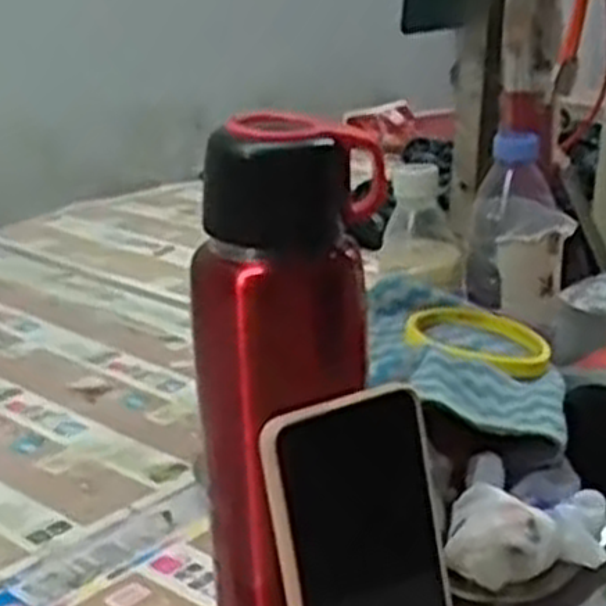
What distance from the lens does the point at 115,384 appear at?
2.867 ft

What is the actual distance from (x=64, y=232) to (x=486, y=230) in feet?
2.11

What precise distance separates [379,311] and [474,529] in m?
0.24

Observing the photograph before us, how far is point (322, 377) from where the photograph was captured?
0.48 meters

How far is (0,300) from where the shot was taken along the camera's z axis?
3.494 feet

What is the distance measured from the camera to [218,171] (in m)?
0.46

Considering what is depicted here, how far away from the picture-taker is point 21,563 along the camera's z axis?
0.64m

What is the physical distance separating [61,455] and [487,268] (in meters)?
0.32

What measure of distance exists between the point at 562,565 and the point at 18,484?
0.36 meters

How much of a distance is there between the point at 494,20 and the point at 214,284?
0.47 meters

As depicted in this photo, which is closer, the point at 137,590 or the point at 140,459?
the point at 137,590

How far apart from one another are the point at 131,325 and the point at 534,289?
386 mm

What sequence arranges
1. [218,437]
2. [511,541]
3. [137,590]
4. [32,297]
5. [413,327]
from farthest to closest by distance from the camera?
[32,297]
[413,327]
[137,590]
[511,541]
[218,437]

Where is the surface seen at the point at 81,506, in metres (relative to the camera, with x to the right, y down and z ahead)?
(-0.140, 0.129, 0.702)

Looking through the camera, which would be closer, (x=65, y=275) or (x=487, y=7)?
(x=487, y=7)

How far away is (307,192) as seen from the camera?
1.517ft

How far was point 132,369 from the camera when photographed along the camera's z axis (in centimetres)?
89.8

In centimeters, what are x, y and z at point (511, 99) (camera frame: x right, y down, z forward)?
(15.9, -15.6, 84.5)

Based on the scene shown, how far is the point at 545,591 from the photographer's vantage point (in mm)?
561

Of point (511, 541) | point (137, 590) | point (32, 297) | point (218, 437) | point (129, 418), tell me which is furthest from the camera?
point (32, 297)

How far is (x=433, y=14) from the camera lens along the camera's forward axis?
858 millimetres

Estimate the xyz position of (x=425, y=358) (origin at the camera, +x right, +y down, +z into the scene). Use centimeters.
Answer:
(6.9, 3.1, 62.2)
